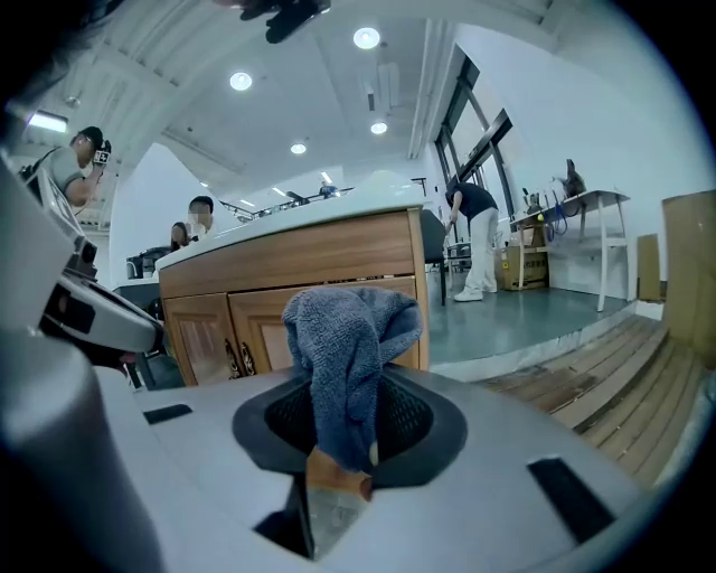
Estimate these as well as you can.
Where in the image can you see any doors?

(213, 335)

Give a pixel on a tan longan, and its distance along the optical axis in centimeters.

No tan longan in view

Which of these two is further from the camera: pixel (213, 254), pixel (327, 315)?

Pixel (213, 254)

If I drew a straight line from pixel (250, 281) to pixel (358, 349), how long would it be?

20.9 cm

